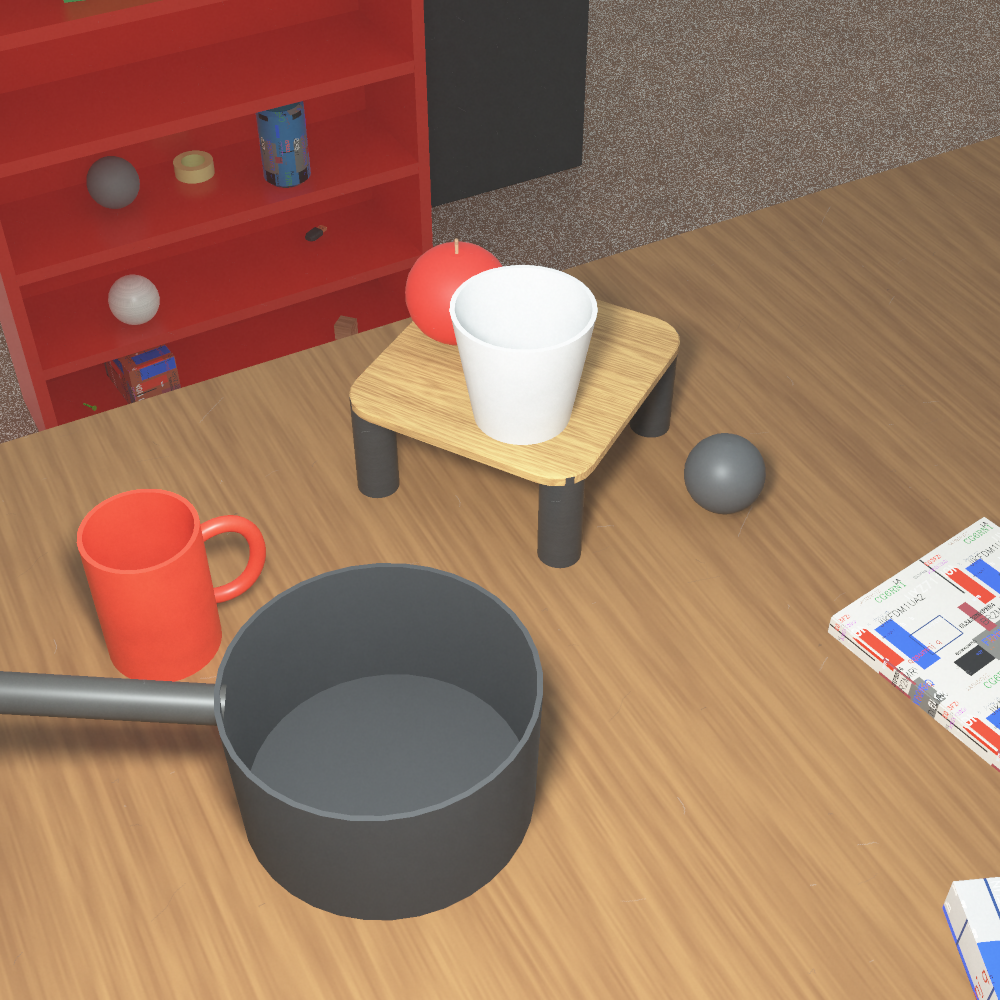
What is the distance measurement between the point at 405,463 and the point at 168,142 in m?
1.10

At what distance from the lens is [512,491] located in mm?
981

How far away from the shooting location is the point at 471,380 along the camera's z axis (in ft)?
2.86

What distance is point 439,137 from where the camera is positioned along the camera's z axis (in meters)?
2.35

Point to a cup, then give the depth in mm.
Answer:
[522, 320], 910 mm

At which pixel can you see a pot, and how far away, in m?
[358, 734], 0.827 m

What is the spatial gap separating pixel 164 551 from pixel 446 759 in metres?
0.22

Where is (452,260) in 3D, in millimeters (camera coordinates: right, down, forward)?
(-31, -156, 928)

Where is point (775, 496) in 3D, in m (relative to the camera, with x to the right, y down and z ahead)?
(0.189, -0.002, 0.977)

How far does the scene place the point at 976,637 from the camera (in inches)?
34.11

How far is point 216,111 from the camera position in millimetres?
1746

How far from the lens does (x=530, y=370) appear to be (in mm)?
839

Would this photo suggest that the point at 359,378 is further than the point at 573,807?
Yes

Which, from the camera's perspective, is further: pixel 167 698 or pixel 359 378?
pixel 359 378

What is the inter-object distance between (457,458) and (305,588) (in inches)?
9.52

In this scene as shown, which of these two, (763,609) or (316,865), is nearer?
(316,865)

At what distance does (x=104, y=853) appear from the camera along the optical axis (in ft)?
2.54

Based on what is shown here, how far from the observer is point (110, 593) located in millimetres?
807

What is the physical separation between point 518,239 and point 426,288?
1.47 m
